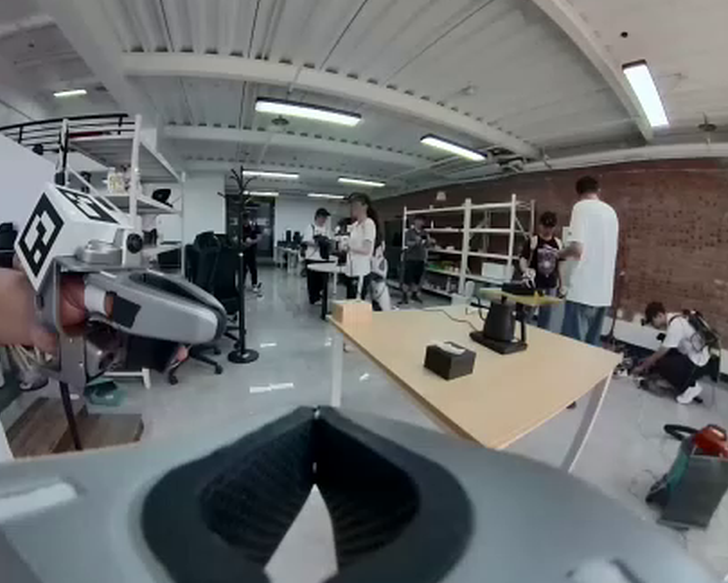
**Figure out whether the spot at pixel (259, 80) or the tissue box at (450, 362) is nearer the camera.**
tissue box at (450, 362)

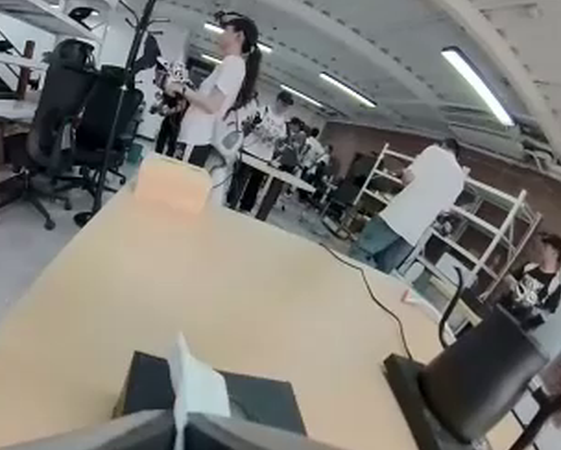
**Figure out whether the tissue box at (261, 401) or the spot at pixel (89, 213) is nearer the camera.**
tissue box at (261, 401)

